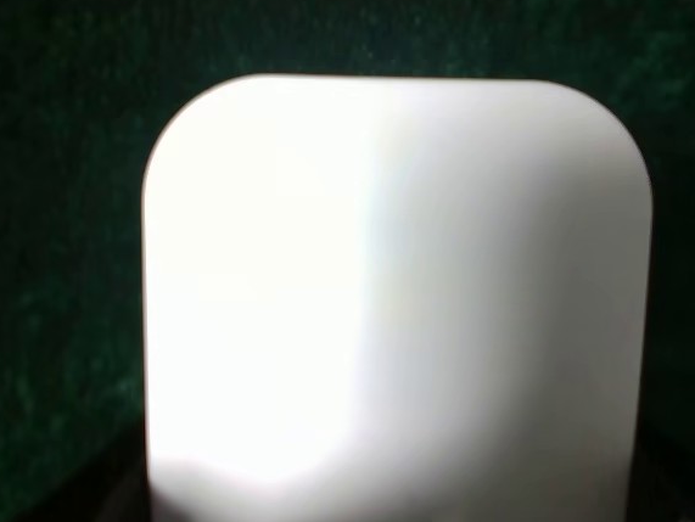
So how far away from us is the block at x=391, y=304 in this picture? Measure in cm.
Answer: 8.3 cm
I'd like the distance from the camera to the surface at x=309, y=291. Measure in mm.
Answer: 83 mm
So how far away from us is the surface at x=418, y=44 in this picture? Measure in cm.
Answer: 12.7 cm
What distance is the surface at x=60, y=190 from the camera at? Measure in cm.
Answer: 13.1 cm
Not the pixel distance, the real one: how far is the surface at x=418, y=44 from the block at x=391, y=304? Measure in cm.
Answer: 6.1 cm
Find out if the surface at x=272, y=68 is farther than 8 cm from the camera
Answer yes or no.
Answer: yes
